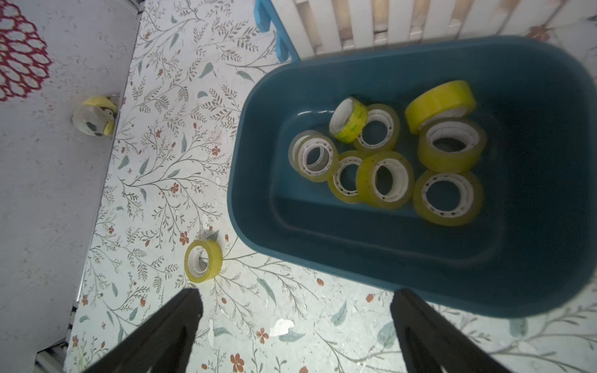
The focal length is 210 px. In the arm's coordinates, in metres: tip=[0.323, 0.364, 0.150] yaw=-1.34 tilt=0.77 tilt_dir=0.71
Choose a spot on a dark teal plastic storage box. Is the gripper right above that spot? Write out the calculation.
Dark teal plastic storage box: at (511, 264)
Going straight down, the gripper lands at: (333, 274)
Offset right in the image: about 0.119 m
Offset up in the image: about 0.008 m
Image right, in the arm's axes = (cos(yaw), sin(yaw)) = (cos(-1.34), sin(-1.34)) = (0.229, -0.973)
Image up, in the arm's axes = (-sin(yaw), cos(yaw)) = (0.973, 0.229)
Move = offset right * image right + offset up * image up = 0.119 * (0.229, -0.973) + 0.008 * (0.973, 0.229) = (0.035, -0.114) m
New position = tip + move = (0.323, 0.364) + (0.035, -0.114) = (0.358, 0.250) m
Length of the move = sqrt(0.035^2 + (-0.114)^2) = 0.119 m
Lined up (within 0.02 m)? 0.119 >= 0.02, so no
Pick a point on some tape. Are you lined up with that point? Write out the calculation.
Tape: at (448, 101)
Going straight down, the gripper lands at: (333, 274)
Offset right in the image: about 0.089 m
Offset up in the image: about 0.121 m
Image right, in the arm's axes = (cos(yaw), sin(yaw)) = (cos(-1.34), sin(-1.34)) = (0.229, -0.973)
Image up, in the arm's axes = (-sin(yaw), cos(yaw)) = (0.973, 0.229)
Move = offset right * image right + offset up * image up = 0.089 * (0.229, -0.973) + 0.121 * (0.973, 0.229) = (0.138, -0.059) m
New position = tip + move = (0.323, 0.364) + (0.138, -0.059) = (0.461, 0.305) m
Length of the move = sqrt(0.138^2 + (-0.059)^2) = 0.150 m
Lined up (within 0.02 m)? 0.150 >= 0.02, so no
